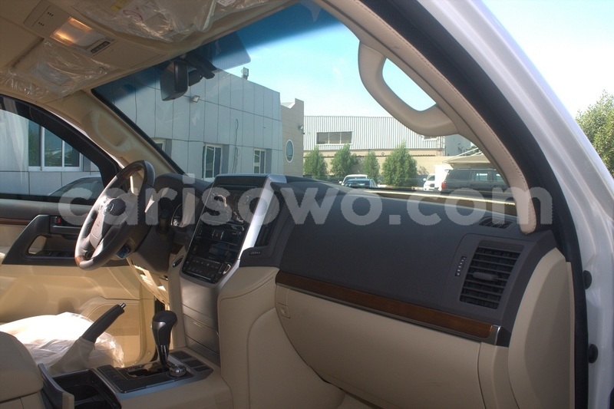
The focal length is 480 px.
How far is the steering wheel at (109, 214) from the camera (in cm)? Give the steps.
Edges: (148, 161), (87, 269)
Actual size ≈ 39.3 cm
Size in pixels = √((148 − 87)² + (269 − 161)²) = 124 px
Depth = focal length × actual size / size in pixels = 480 × 39.3 / 124 = 152.1 cm
